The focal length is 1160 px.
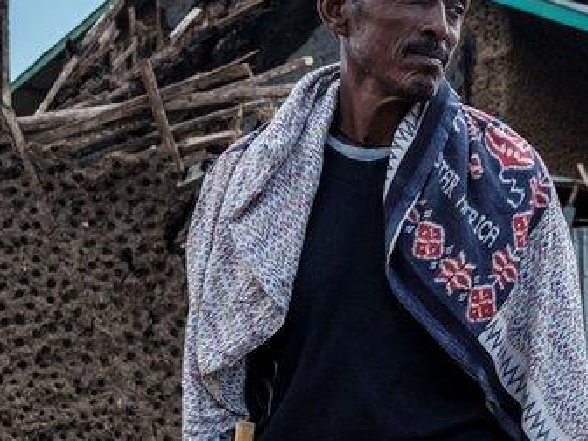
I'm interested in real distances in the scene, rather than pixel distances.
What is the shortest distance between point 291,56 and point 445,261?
866 cm

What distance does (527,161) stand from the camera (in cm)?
187

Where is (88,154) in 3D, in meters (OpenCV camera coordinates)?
(-1.19, -0.37, 6.73)

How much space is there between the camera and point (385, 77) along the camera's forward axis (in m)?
1.86

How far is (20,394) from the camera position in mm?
5938

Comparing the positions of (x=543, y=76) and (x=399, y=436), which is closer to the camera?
(x=399, y=436)

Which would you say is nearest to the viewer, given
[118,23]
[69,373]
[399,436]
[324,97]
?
[399,436]

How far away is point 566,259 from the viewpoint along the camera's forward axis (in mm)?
1803

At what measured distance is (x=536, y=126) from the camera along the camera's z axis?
11.7 meters

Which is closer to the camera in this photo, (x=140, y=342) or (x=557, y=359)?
(x=557, y=359)

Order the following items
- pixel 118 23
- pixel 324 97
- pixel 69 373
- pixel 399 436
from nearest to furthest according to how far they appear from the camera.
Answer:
pixel 399 436 → pixel 324 97 → pixel 69 373 → pixel 118 23

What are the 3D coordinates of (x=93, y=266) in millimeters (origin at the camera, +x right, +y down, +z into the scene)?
(-1106, 258, 6380)

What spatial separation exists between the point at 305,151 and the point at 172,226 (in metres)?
4.77

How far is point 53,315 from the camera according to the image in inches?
244

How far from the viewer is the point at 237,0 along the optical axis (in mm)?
10010

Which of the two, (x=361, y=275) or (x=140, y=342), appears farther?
(x=140, y=342)

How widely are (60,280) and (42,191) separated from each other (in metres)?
0.53

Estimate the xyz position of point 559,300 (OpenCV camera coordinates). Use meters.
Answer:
(0.40, 0.12, 1.76)

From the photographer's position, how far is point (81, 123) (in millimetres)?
6680

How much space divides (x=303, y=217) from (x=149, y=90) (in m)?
5.09

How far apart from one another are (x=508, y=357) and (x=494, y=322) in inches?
2.5

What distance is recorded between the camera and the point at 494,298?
68.1 inches

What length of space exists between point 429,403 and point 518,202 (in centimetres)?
35
